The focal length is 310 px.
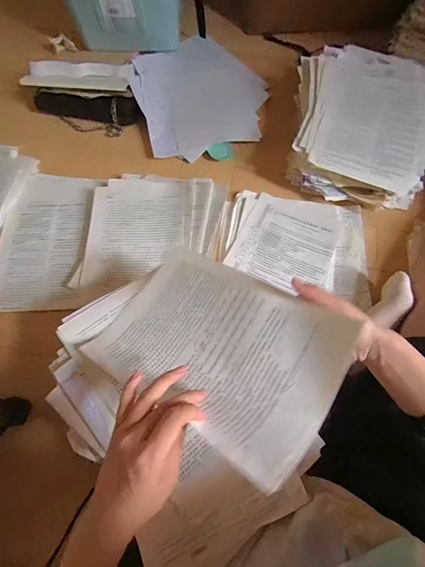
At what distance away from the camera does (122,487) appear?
0.248 metres

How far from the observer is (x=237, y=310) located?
364 mm

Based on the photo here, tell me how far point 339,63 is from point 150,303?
0.671m

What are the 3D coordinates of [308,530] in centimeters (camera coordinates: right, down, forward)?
(10.2, 26.2, 32.4)

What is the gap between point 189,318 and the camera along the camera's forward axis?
0.384m

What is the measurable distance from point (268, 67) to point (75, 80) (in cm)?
51.2

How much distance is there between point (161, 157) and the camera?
69.9cm

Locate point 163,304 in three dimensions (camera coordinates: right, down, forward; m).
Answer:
(-0.065, 0.028, 0.406)

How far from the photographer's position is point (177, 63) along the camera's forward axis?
0.777m

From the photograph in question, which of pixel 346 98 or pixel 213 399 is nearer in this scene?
pixel 213 399

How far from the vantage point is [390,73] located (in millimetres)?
652

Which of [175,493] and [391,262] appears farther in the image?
[391,262]

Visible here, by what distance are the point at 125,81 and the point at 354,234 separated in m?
0.622

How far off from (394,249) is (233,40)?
75.1cm

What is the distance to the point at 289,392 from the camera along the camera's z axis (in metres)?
0.307

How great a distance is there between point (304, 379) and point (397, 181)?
1.565 feet

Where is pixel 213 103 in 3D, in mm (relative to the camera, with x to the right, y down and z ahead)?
(2, -448, 763)

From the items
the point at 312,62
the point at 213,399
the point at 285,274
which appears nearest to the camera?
the point at 213,399

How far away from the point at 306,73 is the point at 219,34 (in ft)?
1.263

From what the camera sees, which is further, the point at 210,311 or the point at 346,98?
the point at 346,98

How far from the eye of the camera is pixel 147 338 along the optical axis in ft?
1.258

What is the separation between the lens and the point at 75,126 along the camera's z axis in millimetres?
756

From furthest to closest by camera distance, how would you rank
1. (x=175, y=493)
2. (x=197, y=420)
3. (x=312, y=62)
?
(x=312, y=62) > (x=175, y=493) > (x=197, y=420)
